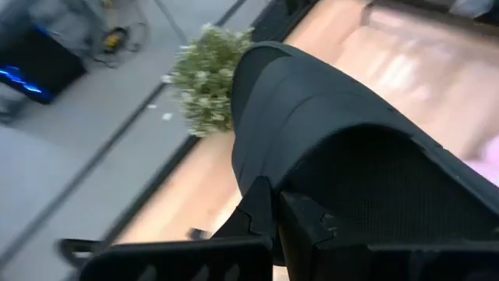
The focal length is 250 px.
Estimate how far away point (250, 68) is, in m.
0.166
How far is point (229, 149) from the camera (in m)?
0.529
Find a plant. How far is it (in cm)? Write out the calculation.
Pixel: (208, 58)
Edge pixels: (193, 134), (218, 27)
Apparent span = √((218 − 193)² + (134 − 27)²) = 110 px
Real span ≈ 17.0 cm
Distance from the camera = focal length × real span / apparent span = 250 × 17.0 / 110 = 38.6 cm
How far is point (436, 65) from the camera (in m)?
0.372
